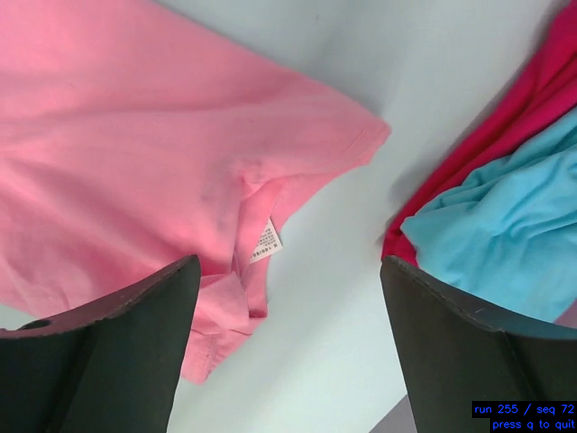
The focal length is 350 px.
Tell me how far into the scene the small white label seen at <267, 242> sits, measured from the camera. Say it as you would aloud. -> twenty-six centimetres
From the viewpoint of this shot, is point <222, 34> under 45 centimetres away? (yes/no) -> yes
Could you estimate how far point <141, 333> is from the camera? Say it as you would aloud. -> nine centimetres
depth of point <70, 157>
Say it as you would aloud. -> twenty-one centimetres
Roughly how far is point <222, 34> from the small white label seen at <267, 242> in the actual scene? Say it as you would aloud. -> fourteen centimetres
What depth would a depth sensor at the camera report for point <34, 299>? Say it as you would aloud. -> twenty-five centimetres
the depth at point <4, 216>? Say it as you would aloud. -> twenty-three centimetres
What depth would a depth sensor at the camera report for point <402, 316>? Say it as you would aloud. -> thirteen centimetres
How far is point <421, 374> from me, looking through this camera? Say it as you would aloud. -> eleven centimetres
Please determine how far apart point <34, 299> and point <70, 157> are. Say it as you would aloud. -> eleven centimetres
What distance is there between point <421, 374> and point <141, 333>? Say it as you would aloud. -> nine centimetres
